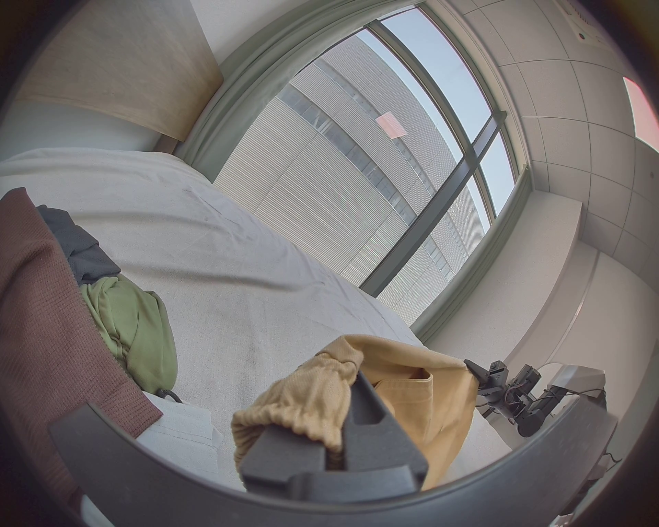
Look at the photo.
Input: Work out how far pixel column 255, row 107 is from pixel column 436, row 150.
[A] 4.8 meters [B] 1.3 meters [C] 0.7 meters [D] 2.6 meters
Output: [B]
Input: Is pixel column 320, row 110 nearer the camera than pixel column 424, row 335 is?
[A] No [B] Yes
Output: [B]
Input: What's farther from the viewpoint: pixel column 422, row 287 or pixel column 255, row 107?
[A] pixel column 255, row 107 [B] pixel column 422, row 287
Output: [B]
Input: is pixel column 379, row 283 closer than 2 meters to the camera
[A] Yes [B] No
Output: [A]
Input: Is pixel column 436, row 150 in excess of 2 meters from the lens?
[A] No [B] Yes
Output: [A]
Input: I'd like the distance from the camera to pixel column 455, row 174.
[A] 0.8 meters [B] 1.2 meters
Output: [B]
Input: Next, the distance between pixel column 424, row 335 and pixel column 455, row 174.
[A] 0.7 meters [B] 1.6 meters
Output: [B]
